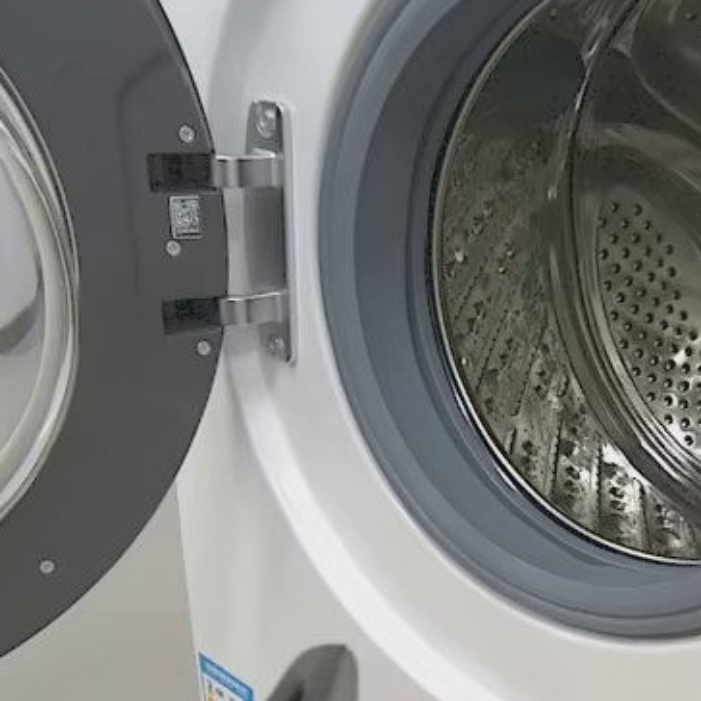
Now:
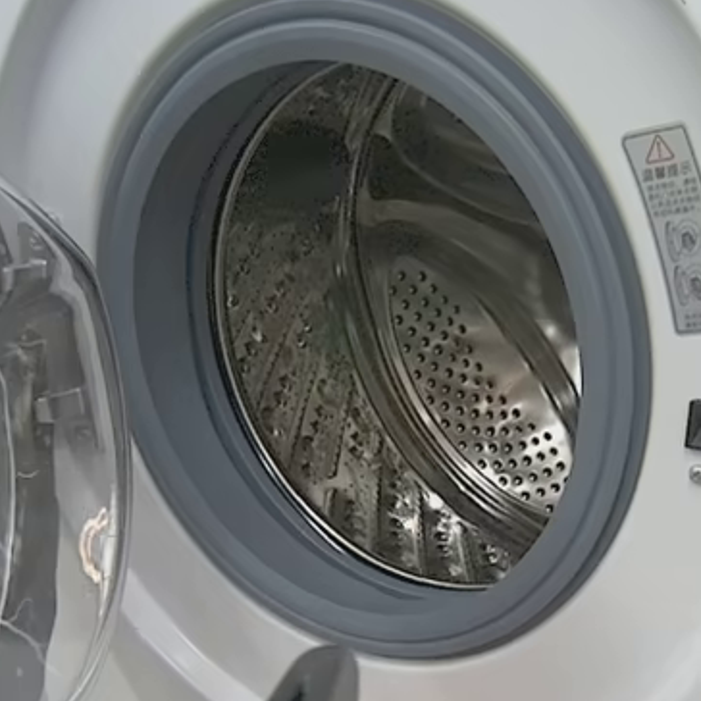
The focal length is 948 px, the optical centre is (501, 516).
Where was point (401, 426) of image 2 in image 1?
[589, 369]
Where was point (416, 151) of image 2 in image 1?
[656, 72]
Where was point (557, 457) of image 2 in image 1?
out of view
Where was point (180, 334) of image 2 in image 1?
[394, 247]
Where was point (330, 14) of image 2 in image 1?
out of view
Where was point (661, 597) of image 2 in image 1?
out of view
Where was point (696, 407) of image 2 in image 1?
out of view
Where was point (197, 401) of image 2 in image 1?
[401, 321]
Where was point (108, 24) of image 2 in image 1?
out of view
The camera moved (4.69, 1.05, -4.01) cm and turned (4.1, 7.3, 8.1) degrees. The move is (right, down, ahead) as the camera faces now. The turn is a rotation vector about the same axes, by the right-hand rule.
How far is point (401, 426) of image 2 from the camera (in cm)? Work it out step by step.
Match in image 1: (589, 369)
Lens distortion: small
With the camera's turn undone = (589, 369) rotated by (-4.1, -7.3, -8.1) degrees = (451, 436)
Shift in x = 451 − 401 = 50 px
Pixels from centre = 451 − 501 = -50 px
Depth = (focal length × move right − pixels from centre × move ahead) / shift = (948 × 4.69 − (-50) × (-4.01)) / 50 = (4446.12 − 200.5) / 50 = 4245.62 / 50 = 84.9 cm
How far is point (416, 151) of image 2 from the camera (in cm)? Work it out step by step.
Match in image 1: (656, 72)
Lens distortion: small
With the camera's turn undone = (656, 72) rotated by (-4.1, -7.3, -8.1) degrees = (475, 147)
Shift in x = 475 − 416 = 59 px
Pixels from centre = 475 − 501 = -26 px
Depth = (focal length × move right − pixels from centre × move ahead) / shift = (948 × 4.69 − (-26) × (-4.01)) / 59 = (4446.12 − 104.26) / 59 = 4341.86 / 59 = 73.6 cm
